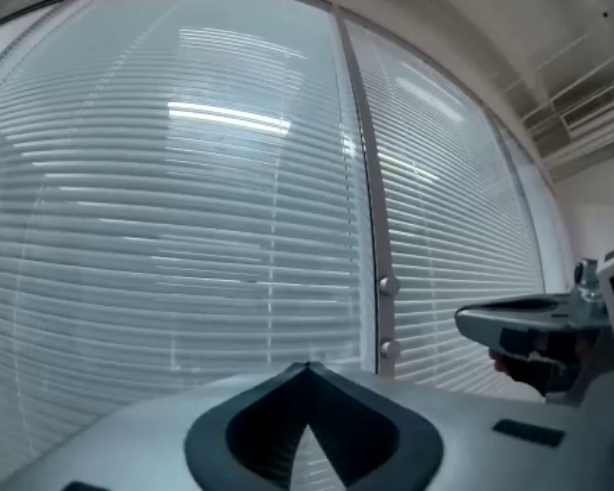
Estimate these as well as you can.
[INFO] the point at [308, 323] observed depth (inches): 9.4
[INFO] the point at [228, 189] camera distance (inches): 9.7
[INFO] the point at [406, 217] z-depth (inches): 14.4
